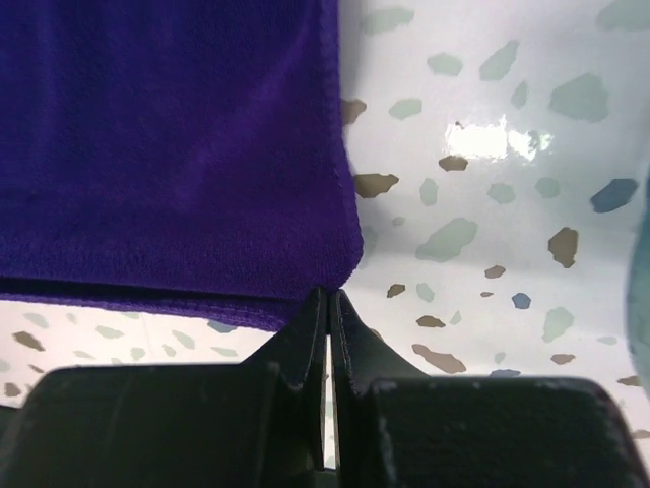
The camera is separated from the spot at pixel x=46, y=250 by 18.2 centimetres.
The z-distance from the camera to the spot at pixel x=65, y=134 is 16.3 centimetres.
The picture puts the spot at pixel x=356, y=219 at a depth of 16.1 centimetres.
Looking at the spot at pixel x=475, y=56 and the spot at pixel x=547, y=209, the one further back is the spot at pixel x=547, y=209.
The spot at pixel x=356, y=219 and the spot at pixel x=547, y=209 sit about 7.4 centimetres from each other.
